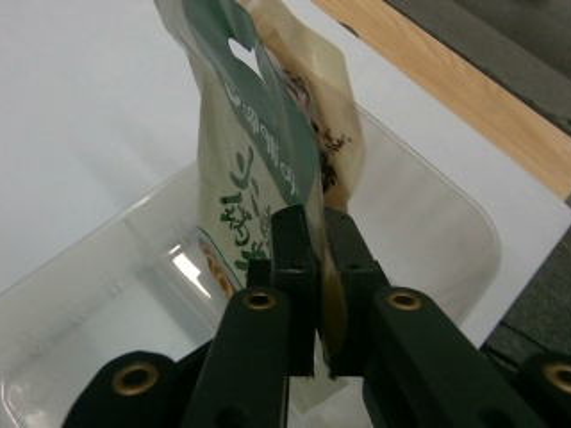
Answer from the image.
Looking at this photo, what's the depth of the spot at pixel 320,31? Reply in plain English.
The spot at pixel 320,31 has a depth from the camera of 34.8 centimeters.
Looking at this photo, what's the depth of the spot at pixel 6,396? Reply in plain English.
The spot at pixel 6,396 has a depth from the camera of 19.4 centimeters.
Looking at this photo, what's the depth of the spot at pixel 432,109? Reply in plain English.
The spot at pixel 432,109 has a depth from the camera of 32.7 centimeters.
Looking at this photo, what's the depth of the spot at pixel 186,104? Reply in plain English.
The spot at pixel 186,104 has a depth from the camera of 29.4 centimeters.
